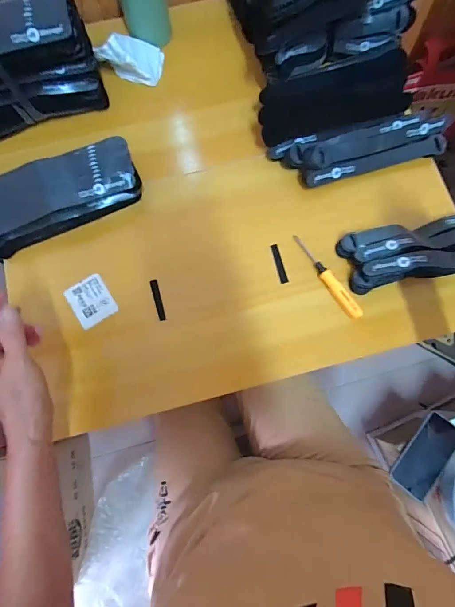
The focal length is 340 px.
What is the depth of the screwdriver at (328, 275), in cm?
42.5
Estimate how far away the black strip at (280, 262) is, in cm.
44.1
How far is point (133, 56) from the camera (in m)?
0.455
